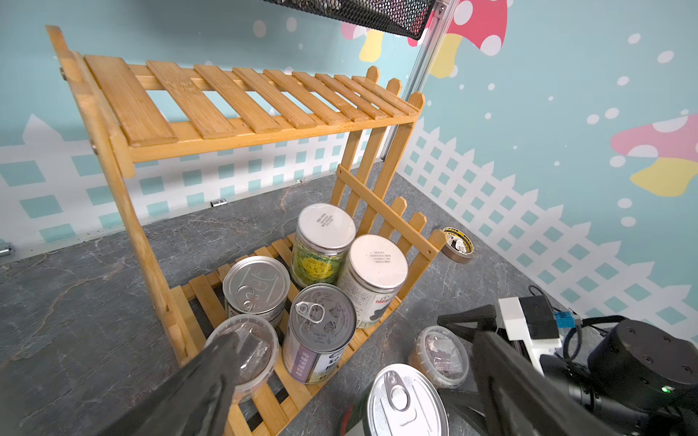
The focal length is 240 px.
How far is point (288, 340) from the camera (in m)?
0.262
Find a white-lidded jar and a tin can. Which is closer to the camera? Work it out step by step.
White-lidded jar: at (325, 229), depth ≈ 34.0 cm
Tin can: at (321, 329), depth ≈ 25.8 cm
Comparison: 25.8 < 34.0
Closer: tin can
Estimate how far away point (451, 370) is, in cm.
31.1
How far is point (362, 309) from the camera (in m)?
0.326
